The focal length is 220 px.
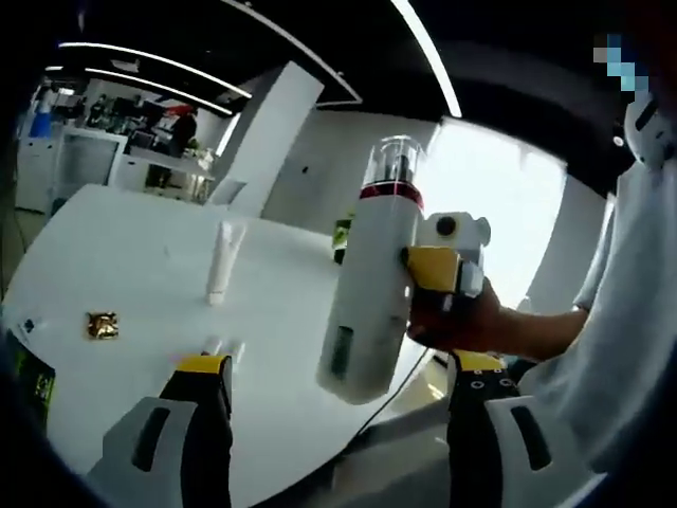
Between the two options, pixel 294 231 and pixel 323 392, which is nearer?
pixel 323 392

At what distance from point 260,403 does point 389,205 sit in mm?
314

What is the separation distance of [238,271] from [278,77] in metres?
2.812

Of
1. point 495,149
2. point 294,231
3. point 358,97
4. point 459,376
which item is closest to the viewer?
point 459,376

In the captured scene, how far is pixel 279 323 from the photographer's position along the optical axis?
472mm

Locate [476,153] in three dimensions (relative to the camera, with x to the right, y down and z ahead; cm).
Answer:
(155.8, -115.9, 208.9)

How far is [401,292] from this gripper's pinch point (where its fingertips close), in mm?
46

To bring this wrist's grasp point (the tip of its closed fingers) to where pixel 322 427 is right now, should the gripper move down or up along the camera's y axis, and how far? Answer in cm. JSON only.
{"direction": "down", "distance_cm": 20.8}

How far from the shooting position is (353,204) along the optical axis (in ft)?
9.510

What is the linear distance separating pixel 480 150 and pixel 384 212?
2769 mm

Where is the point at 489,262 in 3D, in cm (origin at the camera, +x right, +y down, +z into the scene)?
(152.5, 9.7, 197.9)

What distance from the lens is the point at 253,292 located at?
535 mm

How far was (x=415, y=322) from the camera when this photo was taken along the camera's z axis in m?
0.221

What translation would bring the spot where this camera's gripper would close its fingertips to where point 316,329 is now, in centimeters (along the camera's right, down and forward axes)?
(-6.0, 13.2, 39.3)

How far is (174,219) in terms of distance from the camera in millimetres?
667

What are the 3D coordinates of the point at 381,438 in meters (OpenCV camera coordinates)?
(0.063, 0.300, 0.269)

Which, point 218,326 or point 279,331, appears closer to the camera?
point 218,326

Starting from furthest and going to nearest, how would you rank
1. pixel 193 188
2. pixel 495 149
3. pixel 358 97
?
1. pixel 193 188
2. pixel 358 97
3. pixel 495 149

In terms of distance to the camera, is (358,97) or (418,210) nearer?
(418,210)

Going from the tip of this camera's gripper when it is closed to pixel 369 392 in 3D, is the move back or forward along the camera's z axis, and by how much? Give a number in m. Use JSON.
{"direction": "back", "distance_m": 0.025}

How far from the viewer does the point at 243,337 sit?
1.227ft

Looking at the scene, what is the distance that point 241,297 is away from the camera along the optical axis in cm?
48.6

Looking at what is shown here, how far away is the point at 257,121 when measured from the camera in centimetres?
230.5

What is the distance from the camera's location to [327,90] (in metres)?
2.995

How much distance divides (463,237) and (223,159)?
10.371 ft

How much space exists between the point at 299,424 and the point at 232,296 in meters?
0.328

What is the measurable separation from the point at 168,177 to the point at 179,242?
4072 mm
